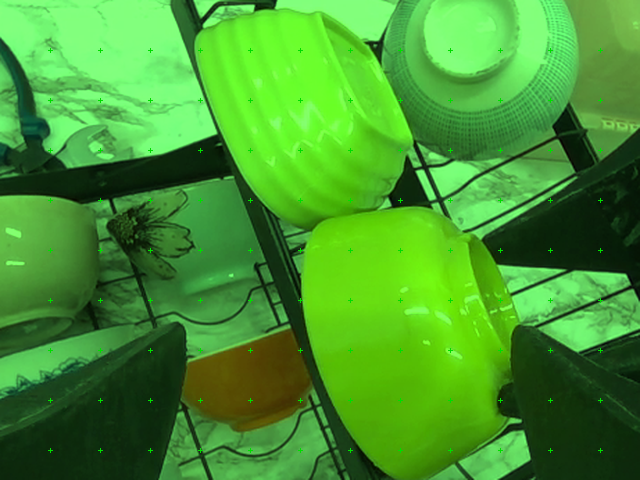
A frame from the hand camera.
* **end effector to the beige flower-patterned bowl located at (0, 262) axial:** 10.8 centimeters
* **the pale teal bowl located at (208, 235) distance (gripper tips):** 23.1 centimeters
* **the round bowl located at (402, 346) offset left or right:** 1.7 centimeters to the right
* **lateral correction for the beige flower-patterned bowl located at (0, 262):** left
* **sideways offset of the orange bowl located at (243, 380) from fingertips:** 7.1 centimeters to the left
